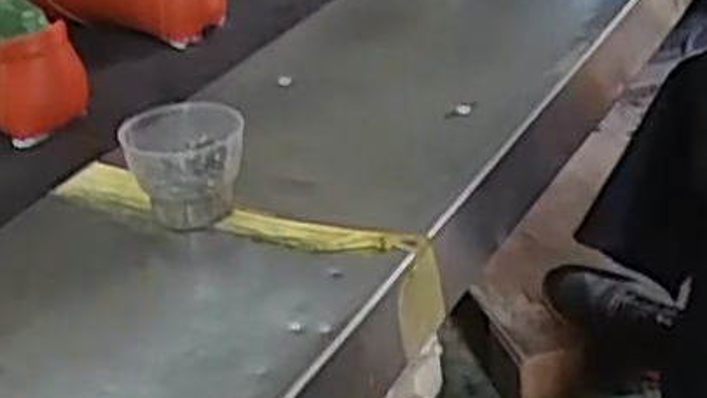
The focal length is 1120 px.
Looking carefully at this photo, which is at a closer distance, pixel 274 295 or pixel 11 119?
pixel 274 295

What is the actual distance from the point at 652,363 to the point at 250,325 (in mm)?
1026

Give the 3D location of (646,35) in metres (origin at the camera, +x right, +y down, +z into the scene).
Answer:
(0.226, -0.126, 0.854)

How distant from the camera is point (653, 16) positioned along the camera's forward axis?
2.821 feet

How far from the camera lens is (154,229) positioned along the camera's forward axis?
1.939 feet

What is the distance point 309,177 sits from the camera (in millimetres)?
794

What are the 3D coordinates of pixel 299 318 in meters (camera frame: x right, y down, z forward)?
(-0.025, 0.054, 0.510)

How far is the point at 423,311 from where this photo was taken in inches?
22.18

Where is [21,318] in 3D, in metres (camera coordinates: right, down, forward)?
(-0.161, 0.058, 0.544)

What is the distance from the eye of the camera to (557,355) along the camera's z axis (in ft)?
4.58

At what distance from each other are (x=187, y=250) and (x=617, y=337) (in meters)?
0.92

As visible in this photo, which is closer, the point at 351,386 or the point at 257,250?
the point at 351,386

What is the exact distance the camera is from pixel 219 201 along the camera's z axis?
58.1cm

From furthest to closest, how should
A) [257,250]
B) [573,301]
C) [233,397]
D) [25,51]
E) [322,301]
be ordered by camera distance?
[573,301] > [25,51] > [257,250] > [322,301] > [233,397]

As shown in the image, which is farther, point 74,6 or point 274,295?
point 74,6

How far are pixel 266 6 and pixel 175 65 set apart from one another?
12.7cm

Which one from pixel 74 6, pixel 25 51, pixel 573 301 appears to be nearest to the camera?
pixel 25 51

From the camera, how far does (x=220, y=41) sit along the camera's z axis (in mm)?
940

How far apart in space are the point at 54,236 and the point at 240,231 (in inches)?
4.08

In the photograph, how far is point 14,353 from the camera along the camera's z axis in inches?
20.25

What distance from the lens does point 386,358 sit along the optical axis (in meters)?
0.54

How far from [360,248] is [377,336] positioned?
4.8 cm

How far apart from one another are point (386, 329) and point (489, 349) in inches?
39.14
